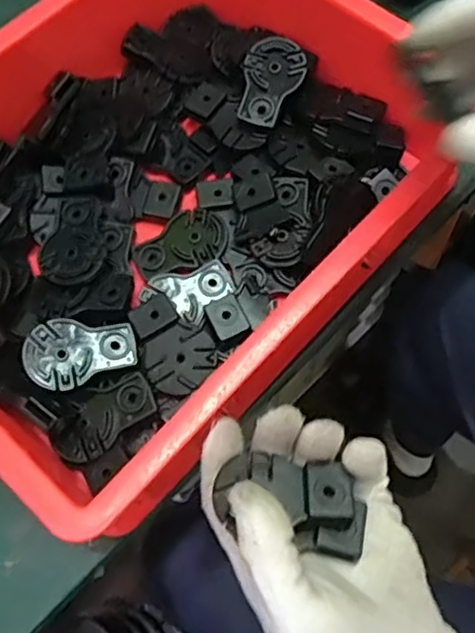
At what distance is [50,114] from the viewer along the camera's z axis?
0.42m

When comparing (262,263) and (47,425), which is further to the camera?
(262,263)

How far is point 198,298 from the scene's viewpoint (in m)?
0.40

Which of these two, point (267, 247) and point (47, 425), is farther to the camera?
point (267, 247)

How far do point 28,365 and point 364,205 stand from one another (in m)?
0.22

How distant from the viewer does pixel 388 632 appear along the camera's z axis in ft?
0.88

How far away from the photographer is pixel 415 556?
297mm

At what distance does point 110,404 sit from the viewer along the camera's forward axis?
370mm

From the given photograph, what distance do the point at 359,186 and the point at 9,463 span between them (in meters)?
0.26

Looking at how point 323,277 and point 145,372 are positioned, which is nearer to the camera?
point 323,277

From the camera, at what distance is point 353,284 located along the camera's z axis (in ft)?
1.35

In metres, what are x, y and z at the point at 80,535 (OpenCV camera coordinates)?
(-0.070, 0.098, 0.288)

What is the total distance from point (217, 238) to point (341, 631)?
245mm

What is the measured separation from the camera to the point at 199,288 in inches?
15.92

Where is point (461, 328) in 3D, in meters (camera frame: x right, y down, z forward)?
(0.219, 0.011, 0.623)

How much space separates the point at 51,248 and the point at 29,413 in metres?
0.11

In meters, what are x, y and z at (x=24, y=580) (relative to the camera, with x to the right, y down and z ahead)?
(-0.118, 0.146, 0.357)

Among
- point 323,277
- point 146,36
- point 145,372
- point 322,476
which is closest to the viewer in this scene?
point 322,476

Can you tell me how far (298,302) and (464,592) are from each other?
35.9cm

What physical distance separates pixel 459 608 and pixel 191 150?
404 mm

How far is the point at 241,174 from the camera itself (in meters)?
0.43

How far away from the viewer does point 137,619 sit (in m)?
0.64

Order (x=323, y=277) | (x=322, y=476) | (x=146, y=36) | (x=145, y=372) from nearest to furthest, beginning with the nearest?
(x=322, y=476)
(x=323, y=277)
(x=145, y=372)
(x=146, y=36)
